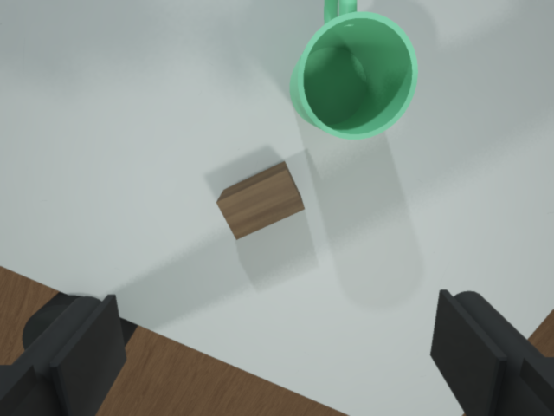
Judge whether the mug at pixel (354,73) lies more than 40 cm away from the camera.
[1] No
[2] Yes
Answer: [1] No
At what distance from the camera does the block at pixel (260,200) appear?
[1] 59.2 cm
[2] 27.0 cm
Answer: [2] 27.0 cm
Out of the point at (370,405) and the point at (195,216), which is closer in?
[1] the point at (370,405)
[2] the point at (195,216)
Answer: [2] the point at (195,216)
At what distance from the camera does the point at (144,22) appear?
[1] 6.9 cm
[2] 17.3 cm
[3] 27.2 cm
[4] 10.9 cm
Answer: [3] 27.2 cm
